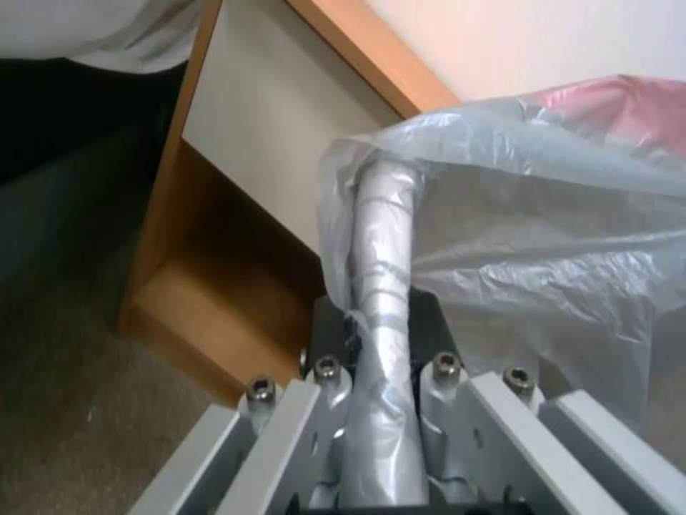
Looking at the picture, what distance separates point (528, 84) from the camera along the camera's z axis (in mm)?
598

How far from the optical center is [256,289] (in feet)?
2.088

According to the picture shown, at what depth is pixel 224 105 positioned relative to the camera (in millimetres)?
353

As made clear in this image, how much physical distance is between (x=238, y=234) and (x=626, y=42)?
71.0cm

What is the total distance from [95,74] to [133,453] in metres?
0.348

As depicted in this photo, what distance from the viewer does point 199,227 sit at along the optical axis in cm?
62.9

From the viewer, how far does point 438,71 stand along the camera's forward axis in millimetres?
611

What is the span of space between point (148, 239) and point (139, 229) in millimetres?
206

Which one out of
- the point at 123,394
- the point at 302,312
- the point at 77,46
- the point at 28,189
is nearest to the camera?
the point at 77,46

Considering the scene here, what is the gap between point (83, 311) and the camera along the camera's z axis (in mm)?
498

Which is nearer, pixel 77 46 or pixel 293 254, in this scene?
pixel 77 46

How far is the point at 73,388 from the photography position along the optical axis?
1.463 ft

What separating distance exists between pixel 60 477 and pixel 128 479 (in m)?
0.069

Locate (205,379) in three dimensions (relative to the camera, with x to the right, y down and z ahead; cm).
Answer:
(-21.1, 13.6, 53.6)

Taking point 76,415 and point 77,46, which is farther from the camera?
point 76,415

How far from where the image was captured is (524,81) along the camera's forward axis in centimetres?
59.8

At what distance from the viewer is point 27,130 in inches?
13.42

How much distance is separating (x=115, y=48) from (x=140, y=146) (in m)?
0.317

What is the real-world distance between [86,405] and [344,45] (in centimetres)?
45.4

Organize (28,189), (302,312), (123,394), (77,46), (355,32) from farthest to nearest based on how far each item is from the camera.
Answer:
(302,312)
(123,394)
(28,189)
(355,32)
(77,46)

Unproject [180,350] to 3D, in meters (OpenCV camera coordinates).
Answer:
(-0.240, 0.099, 0.515)

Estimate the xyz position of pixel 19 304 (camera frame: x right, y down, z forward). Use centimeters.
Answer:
(-42.4, 4.2, 45.4)
